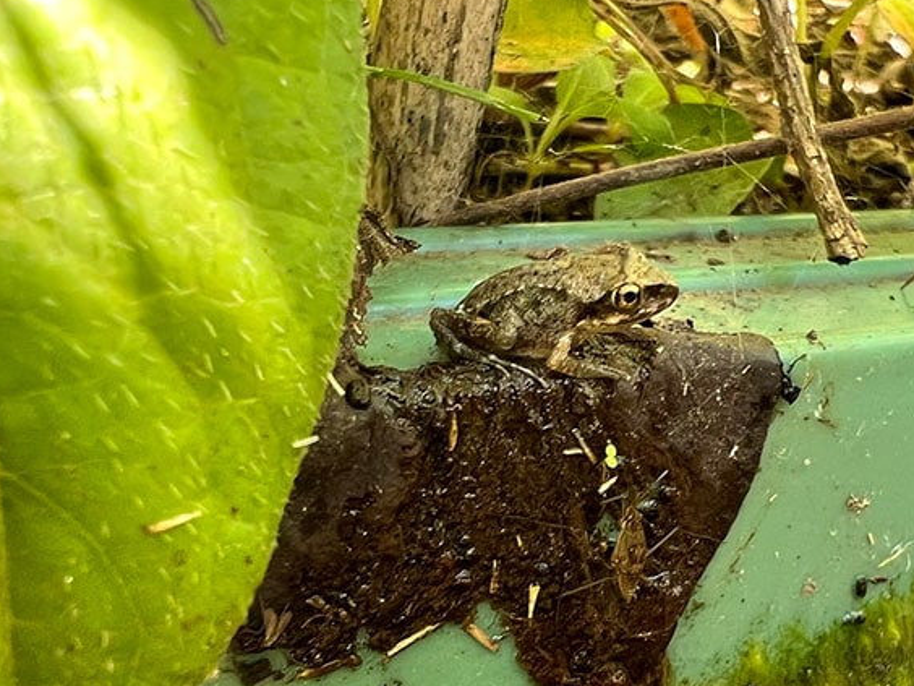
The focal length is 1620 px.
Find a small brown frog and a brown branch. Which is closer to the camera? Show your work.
Small brown frog: pixel (555, 310), depth ≈ 20.6 cm
Brown branch: pixel (773, 146), depth ≈ 25.0 cm
Comparison: 20.6 < 25.0
Answer: small brown frog
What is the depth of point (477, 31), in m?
0.227
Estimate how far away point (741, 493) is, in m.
0.222
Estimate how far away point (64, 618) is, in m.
0.147
